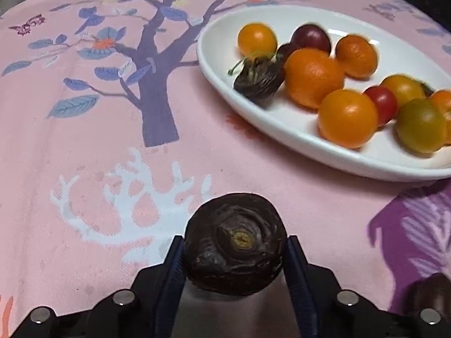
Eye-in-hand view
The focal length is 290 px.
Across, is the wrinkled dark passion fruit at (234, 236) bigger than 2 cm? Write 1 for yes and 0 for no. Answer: 1
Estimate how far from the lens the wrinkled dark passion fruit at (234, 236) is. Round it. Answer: 11 cm
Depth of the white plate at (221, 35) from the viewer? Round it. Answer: 23 cm
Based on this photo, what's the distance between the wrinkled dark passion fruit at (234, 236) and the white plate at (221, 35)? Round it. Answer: 19 cm
